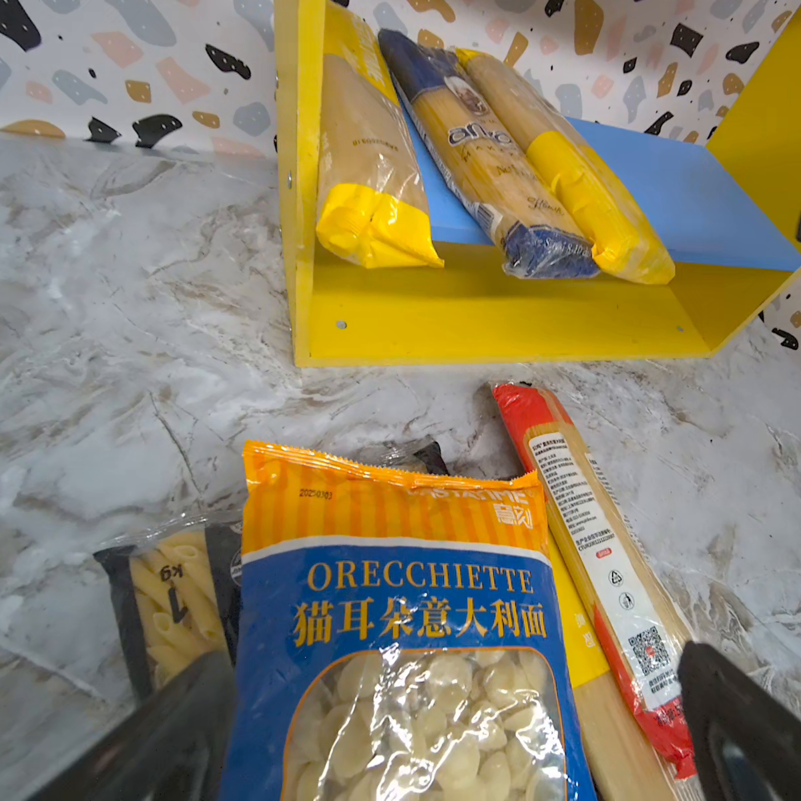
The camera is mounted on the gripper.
<question>If a horizontal line swept up the image from its bottom edge, which would it touch first, the red-orange spaghetti pack at pixel (643, 632) or the yellow spaghetti pack at pixel (629, 251)?</question>
<answer>the red-orange spaghetti pack</answer>
<question>Does the red-orange spaghetti pack at pixel (643, 632) lie within pixel columns 0 to width / 2?</question>
<answer>no</answer>
